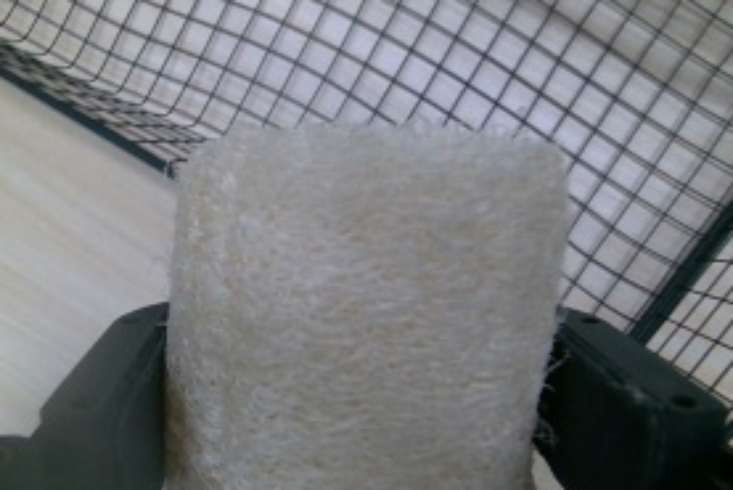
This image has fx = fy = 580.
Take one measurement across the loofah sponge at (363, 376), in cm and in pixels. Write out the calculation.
Real size ~ 5.0 cm
Endpoints: (170, 373), (540, 380)
Size in pixels = sqrt((540 - 170)**2 + (380 - 373)**2) = 370 px
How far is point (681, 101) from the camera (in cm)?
21.1
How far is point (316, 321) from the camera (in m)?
0.069
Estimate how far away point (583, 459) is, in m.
0.082
